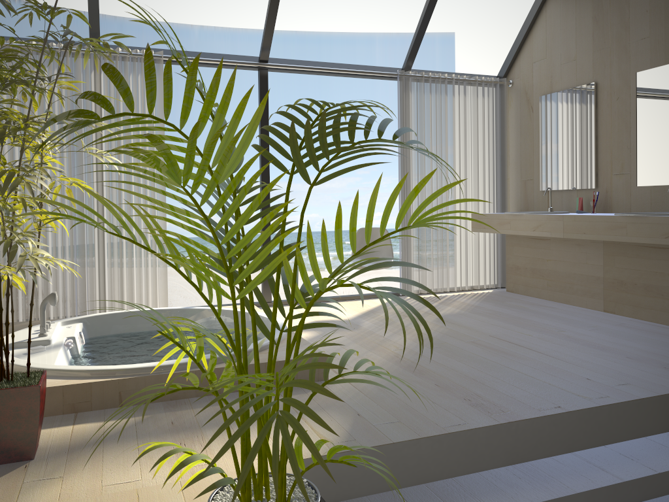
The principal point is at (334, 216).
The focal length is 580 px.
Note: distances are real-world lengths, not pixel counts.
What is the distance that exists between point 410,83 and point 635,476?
387cm

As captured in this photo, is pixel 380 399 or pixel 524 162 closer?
pixel 380 399

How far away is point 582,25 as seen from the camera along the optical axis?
16.0 feet

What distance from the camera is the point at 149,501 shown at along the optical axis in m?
1.72

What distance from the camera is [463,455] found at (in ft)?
7.26

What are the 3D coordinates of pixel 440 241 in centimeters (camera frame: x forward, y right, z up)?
(550, 100, -24)

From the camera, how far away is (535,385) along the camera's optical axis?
9.04 feet

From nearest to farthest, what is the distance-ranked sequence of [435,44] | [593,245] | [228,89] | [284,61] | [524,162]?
[228,89]
[593,245]
[284,61]
[524,162]
[435,44]

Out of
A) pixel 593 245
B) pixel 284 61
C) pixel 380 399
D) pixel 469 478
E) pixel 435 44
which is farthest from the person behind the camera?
pixel 435 44

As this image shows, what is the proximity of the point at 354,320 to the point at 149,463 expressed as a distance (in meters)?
2.51

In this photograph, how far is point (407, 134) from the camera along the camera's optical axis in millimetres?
5373

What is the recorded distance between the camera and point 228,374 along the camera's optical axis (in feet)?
3.65

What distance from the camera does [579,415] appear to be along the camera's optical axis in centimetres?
242

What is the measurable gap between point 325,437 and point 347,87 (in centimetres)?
1415

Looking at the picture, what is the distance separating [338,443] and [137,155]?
1.58m

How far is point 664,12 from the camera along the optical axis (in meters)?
4.16

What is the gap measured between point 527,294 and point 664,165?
173 cm

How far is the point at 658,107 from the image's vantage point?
422 centimetres

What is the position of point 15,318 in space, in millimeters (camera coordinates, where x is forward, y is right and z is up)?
(4238, -2339, -750)

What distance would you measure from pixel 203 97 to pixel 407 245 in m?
4.27

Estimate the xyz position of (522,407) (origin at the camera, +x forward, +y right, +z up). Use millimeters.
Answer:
(2461, 802, -813)

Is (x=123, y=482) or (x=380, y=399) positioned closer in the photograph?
(x=123, y=482)

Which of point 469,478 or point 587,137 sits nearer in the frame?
point 469,478
